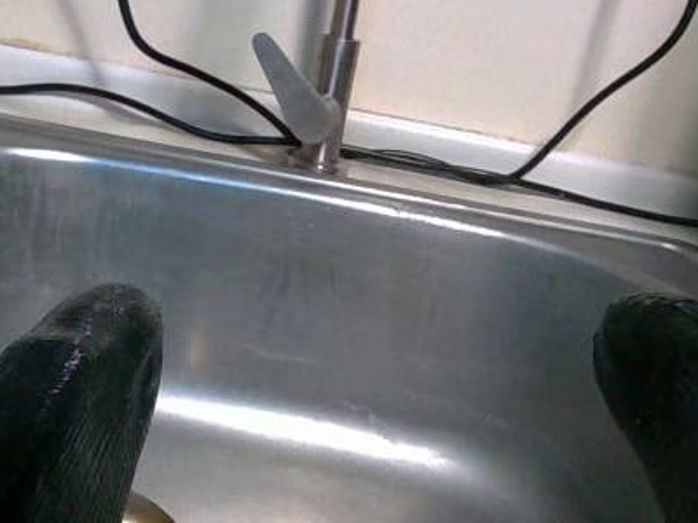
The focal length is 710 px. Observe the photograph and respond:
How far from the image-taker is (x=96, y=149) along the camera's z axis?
45.0cm

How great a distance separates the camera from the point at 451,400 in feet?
1.635

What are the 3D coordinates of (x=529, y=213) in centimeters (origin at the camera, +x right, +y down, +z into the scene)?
(12.4, -3.4, 49.2)

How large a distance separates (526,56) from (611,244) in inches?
6.32

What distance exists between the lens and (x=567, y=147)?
562 mm

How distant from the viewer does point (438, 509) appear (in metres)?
0.476

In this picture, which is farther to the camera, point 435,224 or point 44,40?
point 44,40

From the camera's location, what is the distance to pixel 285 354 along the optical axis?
49.2 cm

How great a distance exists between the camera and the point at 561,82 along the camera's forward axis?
21.42 inches

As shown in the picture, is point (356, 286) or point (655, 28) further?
point (655, 28)

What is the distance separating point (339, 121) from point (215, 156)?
8.6 centimetres

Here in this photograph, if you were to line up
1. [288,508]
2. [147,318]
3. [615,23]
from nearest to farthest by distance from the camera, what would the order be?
[147,318] → [288,508] → [615,23]

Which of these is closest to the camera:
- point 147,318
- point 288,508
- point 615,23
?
point 147,318

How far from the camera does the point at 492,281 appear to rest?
1.542 ft

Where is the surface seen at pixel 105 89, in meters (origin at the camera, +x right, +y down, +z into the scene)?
(-0.185, -0.131, 0.532)

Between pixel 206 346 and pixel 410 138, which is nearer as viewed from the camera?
pixel 206 346

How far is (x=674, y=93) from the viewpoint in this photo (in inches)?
21.64

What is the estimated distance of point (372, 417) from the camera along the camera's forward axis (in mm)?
505

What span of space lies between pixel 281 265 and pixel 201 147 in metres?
0.112

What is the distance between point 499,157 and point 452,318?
0.147 m

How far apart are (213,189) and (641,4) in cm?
33.9

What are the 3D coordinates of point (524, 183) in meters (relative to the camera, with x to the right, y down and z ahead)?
(0.135, -0.060, 0.551)
